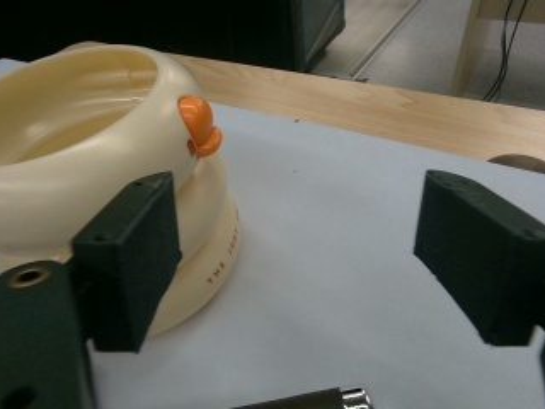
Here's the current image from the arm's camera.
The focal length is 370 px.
**Question:** How far from the camera would you say the spot at 346,205 is (centimeters)? Tell me briefly.
**Answer:** 21.1 centimeters or so.

**Question:** For the spot at 513,256 and the spot at 195,375, whose distance to the camera is larger? Tell me briefly.
**Answer:** I'd go with the spot at 195,375.

**Question:** Which is farther out, the spot at 484,193 or the spot at 373,353? Tell me briefly.
**Answer:** My answer is the spot at 373,353.

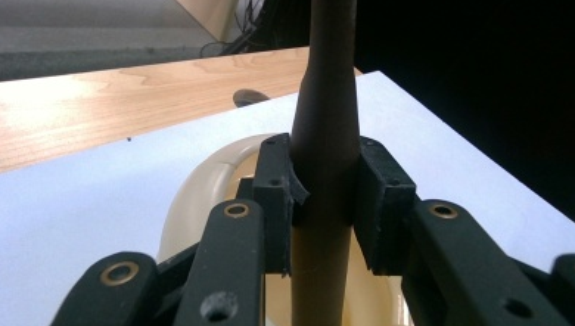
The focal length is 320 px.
**Question:** How far from the camera would you say the spot at 478,160 is (centimeters)? Tell me briefly.
**Answer:** 41.7 centimeters or so.

**Question:** For the spot at 274,177 and the spot at 204,124, whose distance to the camera is larger? Tell me briefly.
**Answer:** I'd go with the spot at 204,124.

**Question:** Which is farther out, the spot at 220,320 or the spot at 95,98? Tell me briefly.
**Answer:** My answer is the spot at 95,98.

